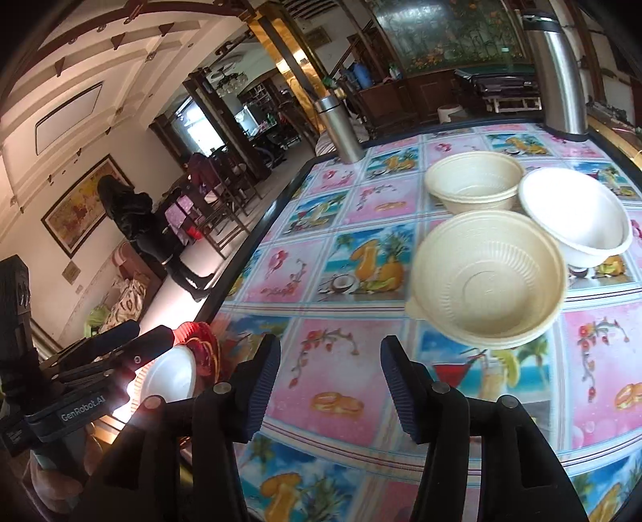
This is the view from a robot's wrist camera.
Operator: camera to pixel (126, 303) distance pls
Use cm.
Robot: I'd say 265.0 cm.
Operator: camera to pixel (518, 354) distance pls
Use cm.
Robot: I'd say 15.4 cm.
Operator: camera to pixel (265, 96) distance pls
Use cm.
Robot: I'd say 480.0 cm.
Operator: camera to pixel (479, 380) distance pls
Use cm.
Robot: I'd say 16.0 cm.
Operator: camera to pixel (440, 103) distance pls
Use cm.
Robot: I'd say 222.2 cm.
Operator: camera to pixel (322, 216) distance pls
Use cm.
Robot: I'd say 45.4 cm.
